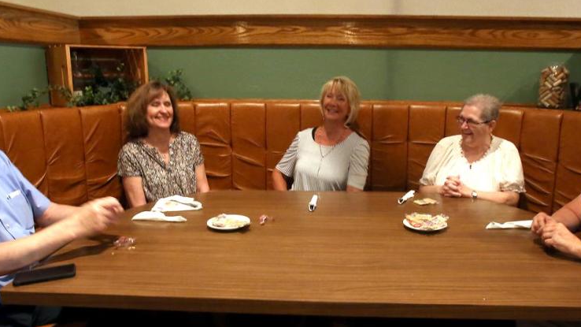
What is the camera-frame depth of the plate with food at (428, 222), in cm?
178.4
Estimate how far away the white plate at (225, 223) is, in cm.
174.9
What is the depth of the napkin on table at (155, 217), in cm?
185.4
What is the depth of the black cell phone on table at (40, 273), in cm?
134.5
